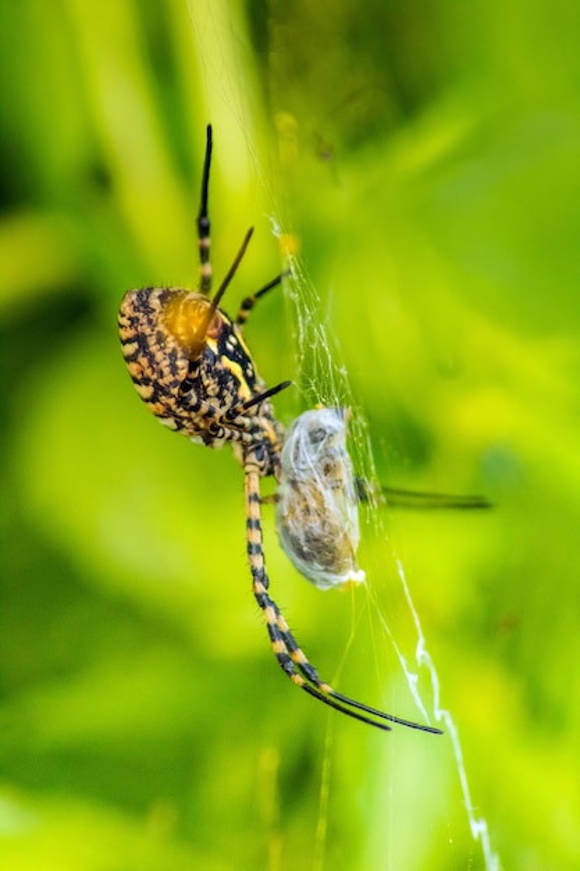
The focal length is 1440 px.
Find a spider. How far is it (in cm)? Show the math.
Location: (219, 413)
Edge pixels: (206, 134), (356, 718)
Size in pixels = √((356 − 206)² + (718 − 134)²) = 603 px
Physical size ≈ 5.2 cm
Distance = focal length × physical size / size in pixels = 1440 × 5.2 / 603 = 12.4 cm
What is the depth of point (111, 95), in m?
0.133
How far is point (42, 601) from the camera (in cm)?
14.4
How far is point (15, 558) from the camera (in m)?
0.143
